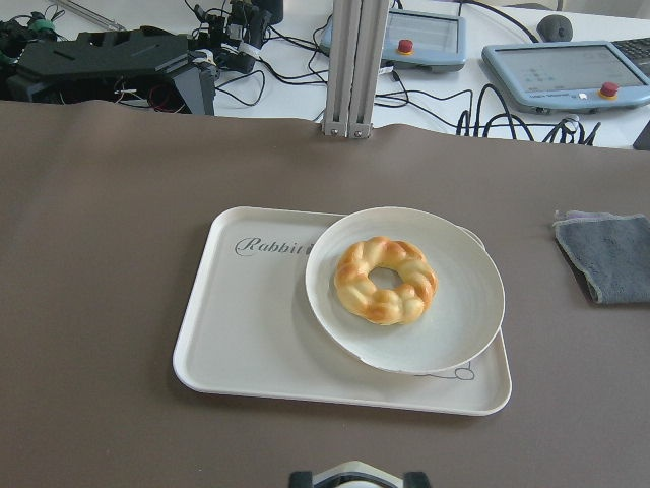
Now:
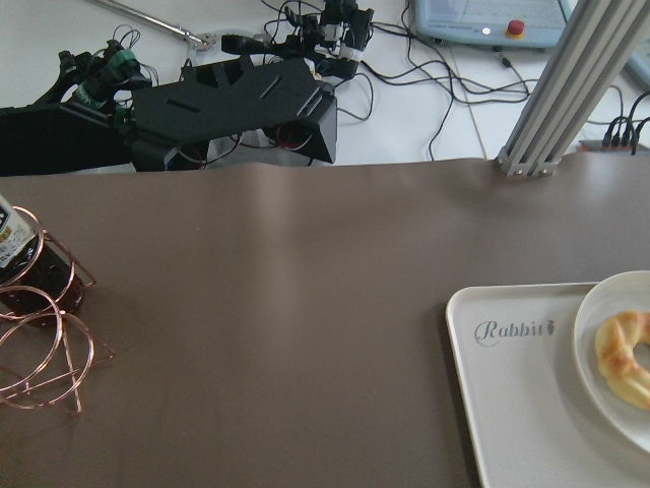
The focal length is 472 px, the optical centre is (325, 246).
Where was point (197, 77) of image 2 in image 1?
[88, 39]
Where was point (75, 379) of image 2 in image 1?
out of view
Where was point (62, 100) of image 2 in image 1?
out of view
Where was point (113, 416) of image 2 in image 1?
out of view
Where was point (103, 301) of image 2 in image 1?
out of view
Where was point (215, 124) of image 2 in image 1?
[81, 69]
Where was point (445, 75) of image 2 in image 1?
hidden
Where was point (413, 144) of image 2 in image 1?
hidden
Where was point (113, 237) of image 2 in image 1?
out of view
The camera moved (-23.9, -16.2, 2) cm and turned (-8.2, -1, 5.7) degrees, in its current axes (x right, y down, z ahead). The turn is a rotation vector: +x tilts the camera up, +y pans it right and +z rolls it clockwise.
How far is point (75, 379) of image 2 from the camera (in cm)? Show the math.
Match in image 1: out of view, so can't triangulate
Depth: about 47.3 cm
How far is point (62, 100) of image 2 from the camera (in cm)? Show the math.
Match in image 1: out of view, so can't triangulate
Depth: about 74.3 cm
